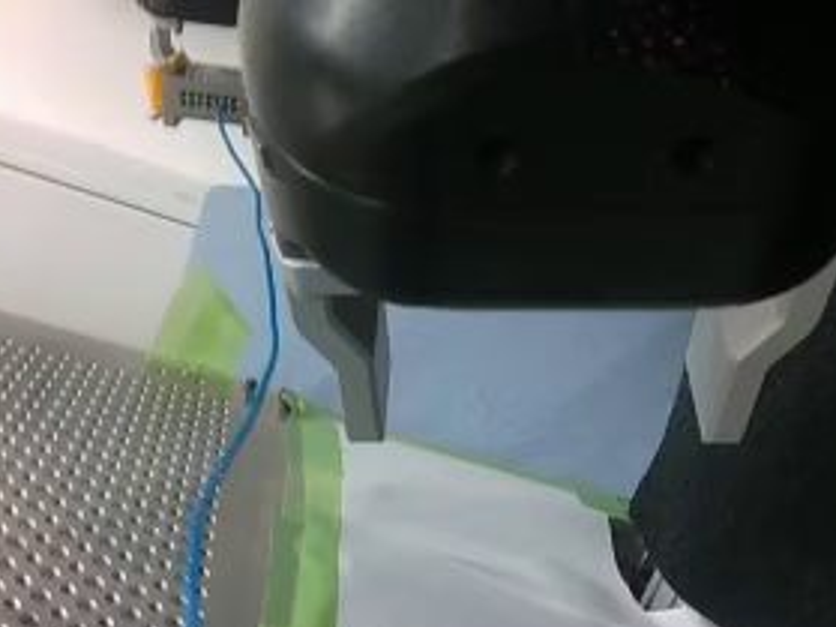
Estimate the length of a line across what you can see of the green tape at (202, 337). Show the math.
Actual size ≈ 6.9 cm
Edges: (168, 309), (248, 336)
Apparent size = sqrt((248 - 168)^2 + (336 - 309)^2) = 84 px
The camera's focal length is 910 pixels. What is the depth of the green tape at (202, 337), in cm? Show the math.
Distance from the camera = focal length * actual size / apparent size = 910 * 6.9 / 84 = 74.8 cm
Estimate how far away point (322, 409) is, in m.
0.79
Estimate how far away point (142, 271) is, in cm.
115.6
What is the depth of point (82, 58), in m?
1.33
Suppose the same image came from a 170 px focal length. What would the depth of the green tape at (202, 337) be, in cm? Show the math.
Distance from the camera = focal length * actual size / apparent size = 170 * 6.9 / 84 = 14.0 cm
